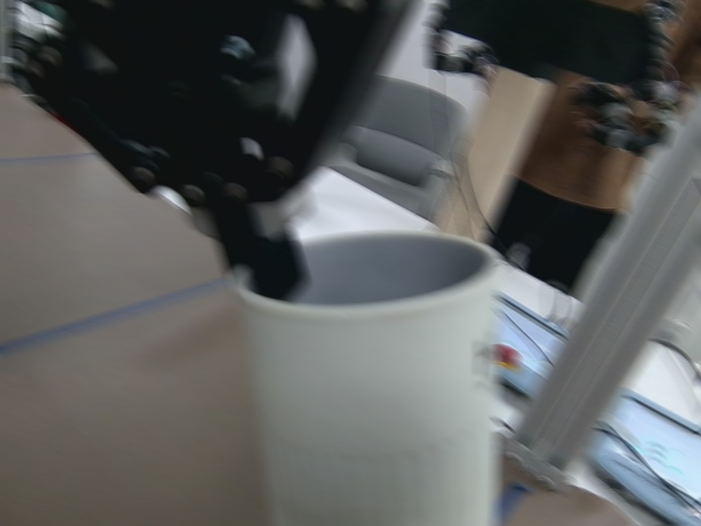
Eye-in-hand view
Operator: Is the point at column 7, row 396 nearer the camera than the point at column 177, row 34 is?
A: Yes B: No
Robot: B
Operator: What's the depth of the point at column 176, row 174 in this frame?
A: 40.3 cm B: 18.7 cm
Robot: B
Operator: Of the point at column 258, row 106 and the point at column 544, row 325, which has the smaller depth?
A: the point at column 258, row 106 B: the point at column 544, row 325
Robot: A
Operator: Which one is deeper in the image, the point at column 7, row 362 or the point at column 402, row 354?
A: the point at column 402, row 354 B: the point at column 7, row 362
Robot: B
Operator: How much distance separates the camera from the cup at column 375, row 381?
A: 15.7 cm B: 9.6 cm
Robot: A
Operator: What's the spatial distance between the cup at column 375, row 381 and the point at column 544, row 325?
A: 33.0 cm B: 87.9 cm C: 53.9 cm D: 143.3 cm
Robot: B
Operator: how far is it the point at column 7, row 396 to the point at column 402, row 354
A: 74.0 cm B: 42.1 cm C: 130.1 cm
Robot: B
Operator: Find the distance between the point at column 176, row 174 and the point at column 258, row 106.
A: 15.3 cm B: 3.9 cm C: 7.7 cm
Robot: B
